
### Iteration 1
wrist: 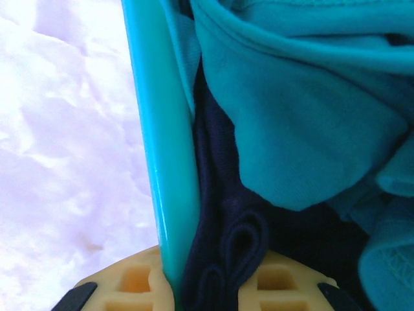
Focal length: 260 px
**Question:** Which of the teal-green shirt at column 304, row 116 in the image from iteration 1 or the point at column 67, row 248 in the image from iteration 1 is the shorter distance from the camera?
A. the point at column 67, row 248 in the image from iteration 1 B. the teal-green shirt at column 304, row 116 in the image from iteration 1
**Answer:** B

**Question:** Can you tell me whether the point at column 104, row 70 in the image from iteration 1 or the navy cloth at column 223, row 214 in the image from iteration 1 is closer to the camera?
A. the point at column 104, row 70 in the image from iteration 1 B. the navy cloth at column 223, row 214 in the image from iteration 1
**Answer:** B


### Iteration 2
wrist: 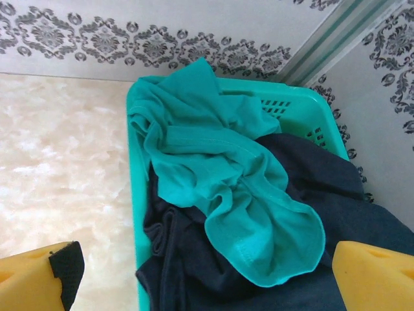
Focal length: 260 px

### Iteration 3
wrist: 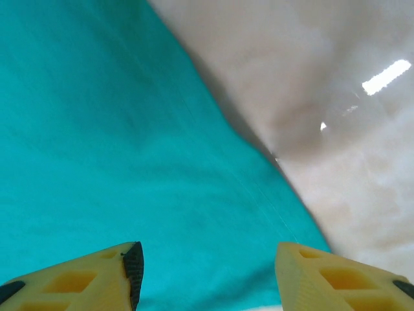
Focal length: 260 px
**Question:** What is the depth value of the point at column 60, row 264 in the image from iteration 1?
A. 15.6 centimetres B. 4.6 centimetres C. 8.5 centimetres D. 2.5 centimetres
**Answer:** A


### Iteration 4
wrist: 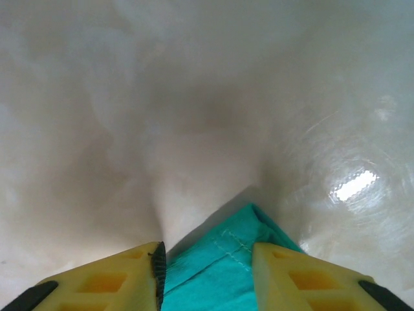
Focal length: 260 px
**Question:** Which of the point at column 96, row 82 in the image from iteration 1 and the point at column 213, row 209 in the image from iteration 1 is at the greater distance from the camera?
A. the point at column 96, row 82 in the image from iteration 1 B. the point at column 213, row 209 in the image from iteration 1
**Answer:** A


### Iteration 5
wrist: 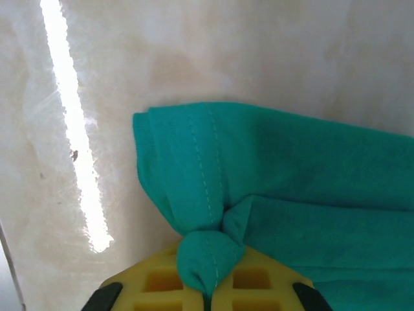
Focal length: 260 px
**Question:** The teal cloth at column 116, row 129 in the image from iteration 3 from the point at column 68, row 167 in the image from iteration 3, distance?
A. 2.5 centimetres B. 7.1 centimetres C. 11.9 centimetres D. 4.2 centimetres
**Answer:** D

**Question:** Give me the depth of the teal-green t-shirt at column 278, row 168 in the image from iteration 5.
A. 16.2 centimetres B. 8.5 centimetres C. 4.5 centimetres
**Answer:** B

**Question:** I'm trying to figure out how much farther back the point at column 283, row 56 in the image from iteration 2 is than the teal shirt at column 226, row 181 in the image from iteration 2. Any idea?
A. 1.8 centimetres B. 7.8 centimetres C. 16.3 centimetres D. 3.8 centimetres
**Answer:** C

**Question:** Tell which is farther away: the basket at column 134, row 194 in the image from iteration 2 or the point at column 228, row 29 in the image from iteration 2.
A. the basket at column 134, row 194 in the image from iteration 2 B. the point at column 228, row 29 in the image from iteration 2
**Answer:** B

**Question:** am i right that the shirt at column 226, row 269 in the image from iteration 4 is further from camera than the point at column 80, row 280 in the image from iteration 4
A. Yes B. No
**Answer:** A

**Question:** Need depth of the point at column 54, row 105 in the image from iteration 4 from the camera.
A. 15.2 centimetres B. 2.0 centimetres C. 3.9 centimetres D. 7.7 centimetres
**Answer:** D

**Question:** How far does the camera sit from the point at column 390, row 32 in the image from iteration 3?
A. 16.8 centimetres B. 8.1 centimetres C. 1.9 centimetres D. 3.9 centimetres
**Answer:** B

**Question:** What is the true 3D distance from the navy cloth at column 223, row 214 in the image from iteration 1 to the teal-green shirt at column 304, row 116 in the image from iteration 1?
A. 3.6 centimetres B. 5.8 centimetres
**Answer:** A

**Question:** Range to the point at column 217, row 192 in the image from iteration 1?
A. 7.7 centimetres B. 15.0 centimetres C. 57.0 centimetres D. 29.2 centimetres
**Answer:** A

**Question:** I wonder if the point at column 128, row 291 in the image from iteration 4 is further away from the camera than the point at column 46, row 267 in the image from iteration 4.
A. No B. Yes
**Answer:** A

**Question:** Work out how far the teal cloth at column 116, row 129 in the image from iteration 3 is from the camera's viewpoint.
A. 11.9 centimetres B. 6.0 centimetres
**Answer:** A

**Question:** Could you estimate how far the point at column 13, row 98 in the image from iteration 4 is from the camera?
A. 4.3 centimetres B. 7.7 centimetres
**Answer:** B

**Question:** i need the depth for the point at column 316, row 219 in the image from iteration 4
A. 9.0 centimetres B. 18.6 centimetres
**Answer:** A

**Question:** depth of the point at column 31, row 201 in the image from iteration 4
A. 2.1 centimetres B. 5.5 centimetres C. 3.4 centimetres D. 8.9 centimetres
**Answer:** D

